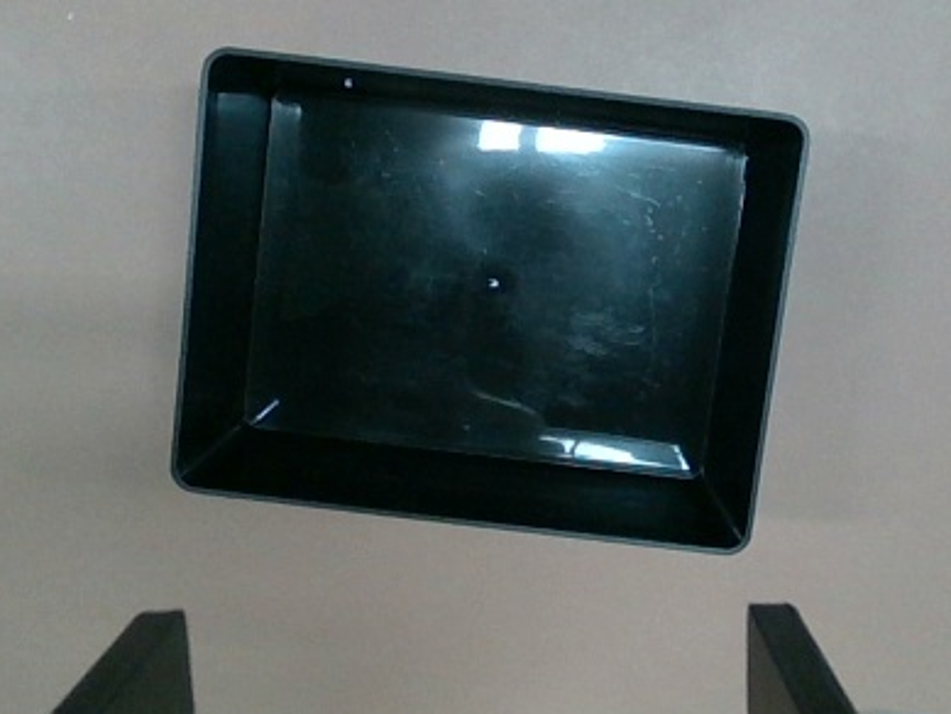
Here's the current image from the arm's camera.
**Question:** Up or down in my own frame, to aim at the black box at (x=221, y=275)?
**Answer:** Up

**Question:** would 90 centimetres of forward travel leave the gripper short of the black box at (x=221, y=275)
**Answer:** No

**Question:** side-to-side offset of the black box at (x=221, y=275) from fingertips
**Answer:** Left 16 centimetres

